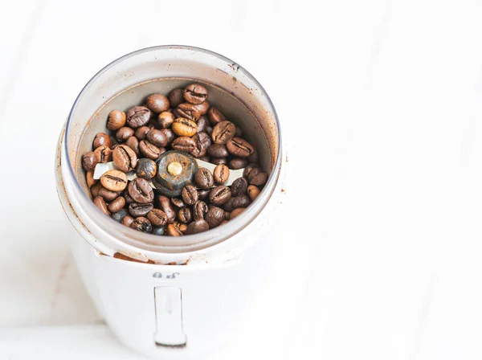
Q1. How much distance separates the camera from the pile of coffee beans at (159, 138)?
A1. Around 38.4 centimetres

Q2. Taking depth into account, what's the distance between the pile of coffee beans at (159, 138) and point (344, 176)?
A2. Around 14.5 centimetres

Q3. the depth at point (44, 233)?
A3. Around 47.9 centimetres

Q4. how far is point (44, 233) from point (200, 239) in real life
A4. Around 15.5 centimetres

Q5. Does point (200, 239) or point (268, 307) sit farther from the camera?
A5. Point (268, 307)

